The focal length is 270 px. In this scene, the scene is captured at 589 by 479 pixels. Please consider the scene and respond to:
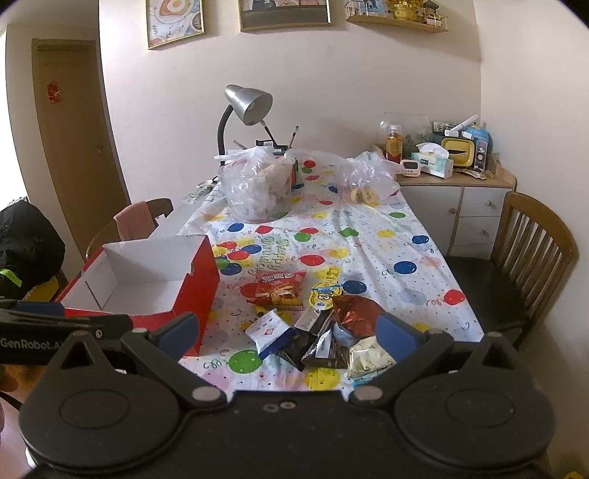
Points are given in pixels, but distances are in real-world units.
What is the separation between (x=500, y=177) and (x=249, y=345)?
4.013 feet

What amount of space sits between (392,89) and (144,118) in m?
1.168

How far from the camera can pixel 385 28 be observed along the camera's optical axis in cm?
85.2

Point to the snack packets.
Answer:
[317,332]

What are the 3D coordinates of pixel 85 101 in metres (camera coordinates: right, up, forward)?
(-1.960, 1.436, 1.817)

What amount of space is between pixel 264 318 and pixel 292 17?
115.1cm

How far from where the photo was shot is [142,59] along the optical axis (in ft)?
3.041

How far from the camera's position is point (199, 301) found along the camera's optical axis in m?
0.448

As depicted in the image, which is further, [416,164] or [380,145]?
[380,145]

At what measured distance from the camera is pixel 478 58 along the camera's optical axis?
33.33 inches

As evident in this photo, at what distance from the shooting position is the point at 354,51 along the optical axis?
927mm

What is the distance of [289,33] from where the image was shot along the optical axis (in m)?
0.897

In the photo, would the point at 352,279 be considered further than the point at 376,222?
No

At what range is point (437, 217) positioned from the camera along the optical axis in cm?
96.5

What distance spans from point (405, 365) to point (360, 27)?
51.19 inches

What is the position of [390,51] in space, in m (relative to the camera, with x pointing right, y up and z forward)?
(0.447, 0.869, 0.911)

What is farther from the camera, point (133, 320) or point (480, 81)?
point (480, 81)

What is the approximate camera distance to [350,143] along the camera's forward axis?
1.141 metres
